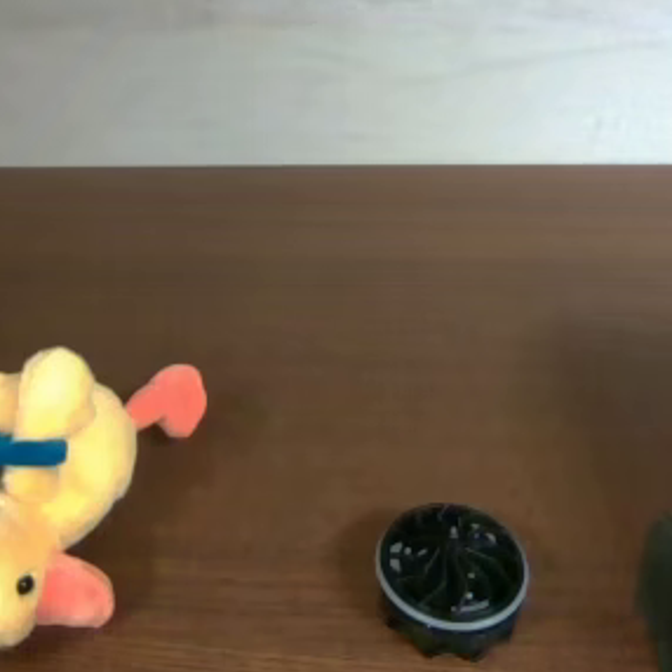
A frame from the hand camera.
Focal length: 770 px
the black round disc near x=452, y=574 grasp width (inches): 2.0
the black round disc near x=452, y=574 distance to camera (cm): 26.2
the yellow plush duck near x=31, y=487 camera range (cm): 27.0
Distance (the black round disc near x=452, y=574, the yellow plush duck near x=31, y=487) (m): 0.150
